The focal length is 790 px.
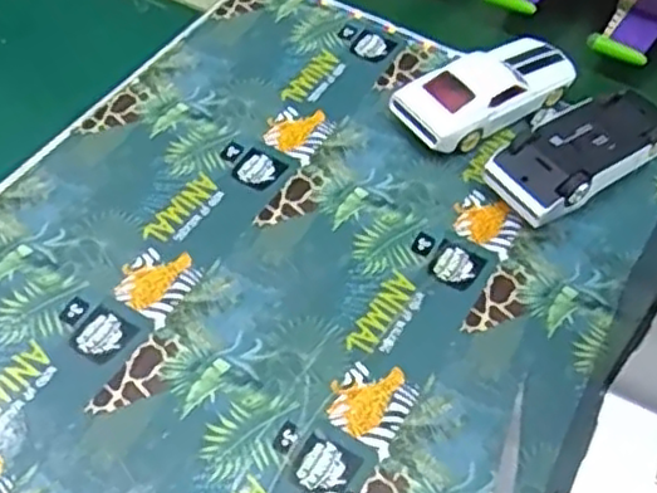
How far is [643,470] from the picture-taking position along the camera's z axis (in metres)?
0.307

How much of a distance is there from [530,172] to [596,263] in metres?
0.067

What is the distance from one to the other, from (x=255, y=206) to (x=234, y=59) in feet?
0.458

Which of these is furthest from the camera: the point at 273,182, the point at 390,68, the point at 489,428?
the point at 390,68

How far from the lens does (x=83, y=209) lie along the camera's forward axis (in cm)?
48.9

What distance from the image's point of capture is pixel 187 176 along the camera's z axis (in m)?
0.508

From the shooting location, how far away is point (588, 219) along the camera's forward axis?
487 millimetres

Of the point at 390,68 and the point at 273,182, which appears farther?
the point at 390,68

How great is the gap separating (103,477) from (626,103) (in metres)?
0.385

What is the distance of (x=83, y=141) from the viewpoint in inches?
20.72

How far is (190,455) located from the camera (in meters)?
0.395

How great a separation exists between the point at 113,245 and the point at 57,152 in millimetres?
91

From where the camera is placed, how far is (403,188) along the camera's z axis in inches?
19.88

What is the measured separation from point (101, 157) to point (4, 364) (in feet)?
0.502

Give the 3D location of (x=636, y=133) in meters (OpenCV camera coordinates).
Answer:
(0.193, -0.071, 0.492)

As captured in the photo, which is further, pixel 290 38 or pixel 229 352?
pixel 290 38

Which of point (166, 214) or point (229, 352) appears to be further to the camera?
point (166, 214)

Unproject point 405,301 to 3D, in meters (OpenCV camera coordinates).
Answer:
(0.044, 0.031, 0.451)

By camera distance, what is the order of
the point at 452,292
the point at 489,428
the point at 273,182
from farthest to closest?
the point at 273,182 → the point at 452,292 → the point at 489,428

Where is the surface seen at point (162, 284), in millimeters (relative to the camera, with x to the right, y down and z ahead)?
(-95, 22, 458)

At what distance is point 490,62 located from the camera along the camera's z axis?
525mm

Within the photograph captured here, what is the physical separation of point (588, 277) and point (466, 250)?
7.3 cm

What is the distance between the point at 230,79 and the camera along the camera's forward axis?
22.17 inches
